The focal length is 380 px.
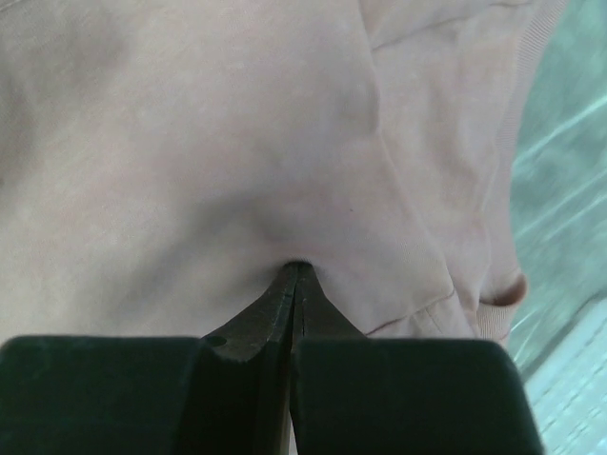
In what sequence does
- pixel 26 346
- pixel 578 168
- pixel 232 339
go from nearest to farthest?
pixel 26 346 < pixel 232 339 < pixel 578 168

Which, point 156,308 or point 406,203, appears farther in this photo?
point 406,203

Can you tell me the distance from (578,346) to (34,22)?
0.339m

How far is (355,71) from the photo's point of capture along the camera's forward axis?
126 millimetres

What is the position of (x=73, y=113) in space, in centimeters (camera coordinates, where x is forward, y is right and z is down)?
(10.5, -6.4, -3.2)

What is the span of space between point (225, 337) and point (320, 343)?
0.048m

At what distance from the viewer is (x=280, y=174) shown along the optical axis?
0.130m

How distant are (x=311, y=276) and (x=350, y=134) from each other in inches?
2.10

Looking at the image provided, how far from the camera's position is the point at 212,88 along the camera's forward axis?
11.4 centimetres

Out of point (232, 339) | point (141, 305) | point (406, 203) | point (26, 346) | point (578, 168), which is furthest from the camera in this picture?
point (578, 168)

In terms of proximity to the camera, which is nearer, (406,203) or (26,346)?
(26,346)

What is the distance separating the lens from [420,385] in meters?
0.031

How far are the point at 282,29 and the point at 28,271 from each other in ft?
0.354

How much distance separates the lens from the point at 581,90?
0.571 ft

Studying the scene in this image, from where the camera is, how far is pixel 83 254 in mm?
118

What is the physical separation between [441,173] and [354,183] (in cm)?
4.3

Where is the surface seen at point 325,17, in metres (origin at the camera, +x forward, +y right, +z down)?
(0.116, 0.007, -0.066)

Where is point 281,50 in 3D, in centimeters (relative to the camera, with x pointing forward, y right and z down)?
(11.6, -0.7, -5.5)

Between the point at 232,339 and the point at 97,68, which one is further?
the point at 97,68

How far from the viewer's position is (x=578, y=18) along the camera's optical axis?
156mm

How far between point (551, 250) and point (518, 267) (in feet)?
0.095

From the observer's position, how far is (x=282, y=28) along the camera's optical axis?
11.4 cm

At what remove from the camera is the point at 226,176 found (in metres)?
0.124
